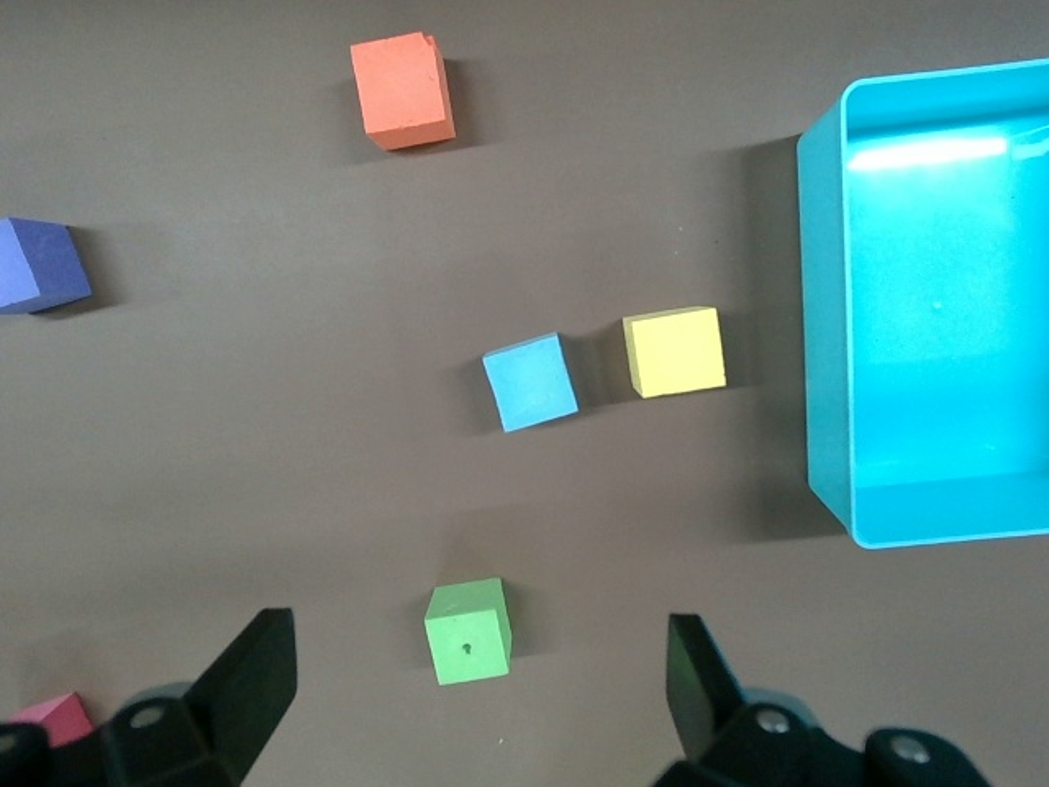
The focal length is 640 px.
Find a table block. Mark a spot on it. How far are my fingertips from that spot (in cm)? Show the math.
Where the fingertips would meet: at (486, 627), depth: about 16.4 cm
Table block: at (676, 353), depth: about 47.8 cm
Ahead = object depth - fingertip depth = 47.8 - 16.4 = 31.4 cm
Right of the fingertips: about 12.2 cm
Down from the fingertips: about -9.2 cm
Straight-line distance = sqrt(ahead^2 + right^2 + down^2) = sqrt(31.4^2 + 12.2^2 + (-9.2)^2) = 34.9 cm
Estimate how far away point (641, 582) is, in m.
0.572
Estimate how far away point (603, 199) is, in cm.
51.7
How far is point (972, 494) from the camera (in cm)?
50.3
